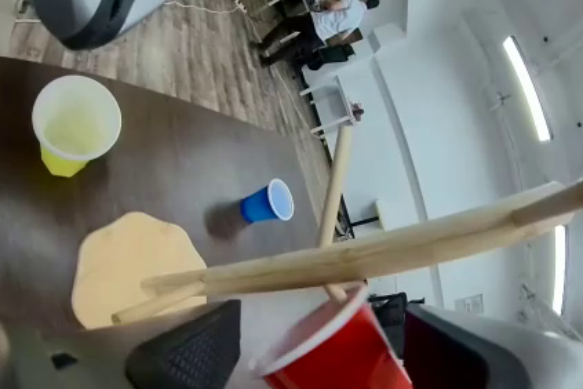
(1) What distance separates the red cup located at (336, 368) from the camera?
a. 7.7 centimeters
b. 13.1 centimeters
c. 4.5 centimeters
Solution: a
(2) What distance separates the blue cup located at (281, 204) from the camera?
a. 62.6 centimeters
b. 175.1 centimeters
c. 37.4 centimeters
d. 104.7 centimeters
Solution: c
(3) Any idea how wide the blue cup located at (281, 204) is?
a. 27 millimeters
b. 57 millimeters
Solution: b
